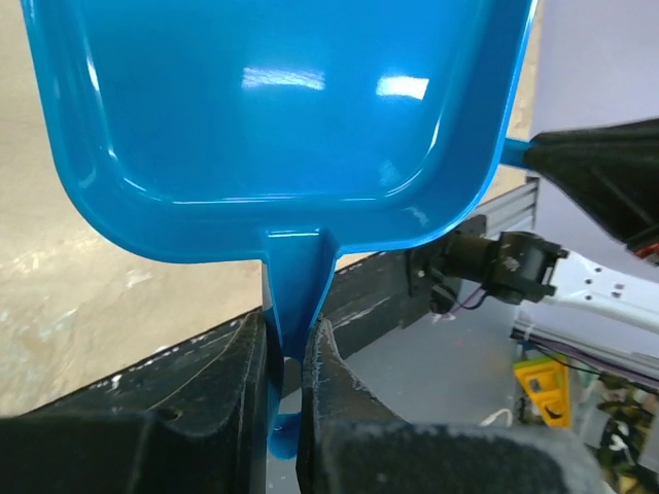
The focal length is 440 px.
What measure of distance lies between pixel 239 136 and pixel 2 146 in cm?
21.6

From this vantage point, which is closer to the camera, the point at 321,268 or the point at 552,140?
the point at 321,268

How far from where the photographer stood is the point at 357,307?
0.530m

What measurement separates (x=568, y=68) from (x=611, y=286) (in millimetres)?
402

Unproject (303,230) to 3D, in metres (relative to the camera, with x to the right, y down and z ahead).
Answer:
(-0.008, -0.005, 0.127)

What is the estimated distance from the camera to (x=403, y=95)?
13.3 centimetres

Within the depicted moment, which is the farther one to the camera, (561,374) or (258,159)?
(561,374)

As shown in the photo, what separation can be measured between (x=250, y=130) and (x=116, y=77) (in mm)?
36

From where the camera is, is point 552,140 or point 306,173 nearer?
point 306,173

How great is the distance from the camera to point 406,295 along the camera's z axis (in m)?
0.595

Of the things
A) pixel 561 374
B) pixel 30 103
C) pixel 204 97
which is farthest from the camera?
pixel 561 374

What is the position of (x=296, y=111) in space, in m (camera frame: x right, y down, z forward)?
(-0.010, -0.039, 0.127)

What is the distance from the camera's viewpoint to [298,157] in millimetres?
132

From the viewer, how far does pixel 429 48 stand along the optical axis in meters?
0.129

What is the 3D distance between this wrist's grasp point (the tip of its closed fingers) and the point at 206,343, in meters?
0.268

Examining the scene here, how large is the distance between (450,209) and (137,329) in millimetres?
292

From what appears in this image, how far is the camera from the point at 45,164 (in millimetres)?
273

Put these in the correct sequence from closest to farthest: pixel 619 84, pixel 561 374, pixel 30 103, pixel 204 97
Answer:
pixel 204 97 → pixel 30 103 → pixel 619 84 → pixel 561 374

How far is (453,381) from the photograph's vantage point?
76.1 cm

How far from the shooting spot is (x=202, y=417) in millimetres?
69

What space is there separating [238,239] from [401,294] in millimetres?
484

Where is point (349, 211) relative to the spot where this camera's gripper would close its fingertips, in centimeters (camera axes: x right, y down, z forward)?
(2.0, -3.6, -1.1)

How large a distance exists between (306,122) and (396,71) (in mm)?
30

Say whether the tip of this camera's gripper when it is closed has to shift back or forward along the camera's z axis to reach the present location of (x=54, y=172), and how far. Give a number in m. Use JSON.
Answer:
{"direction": "forward", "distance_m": 0.130}

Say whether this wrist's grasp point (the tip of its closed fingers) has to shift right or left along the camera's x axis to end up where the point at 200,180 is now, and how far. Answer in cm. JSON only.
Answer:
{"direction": "left", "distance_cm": 2.4}

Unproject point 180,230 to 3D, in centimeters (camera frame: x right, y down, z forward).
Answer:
(-4.1, -0.5, 12.1)

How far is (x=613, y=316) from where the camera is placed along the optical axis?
0.510m
